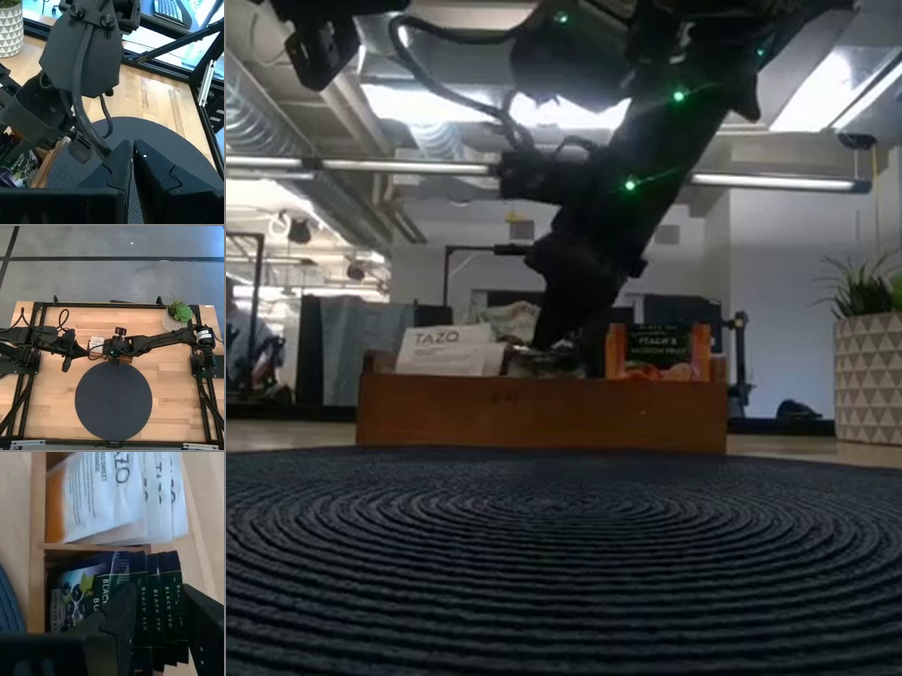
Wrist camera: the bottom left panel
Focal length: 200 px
The black sachets near 161,615 — how much sideways and how much up or down to line up?
0.2 inches right, 0.5 inches down
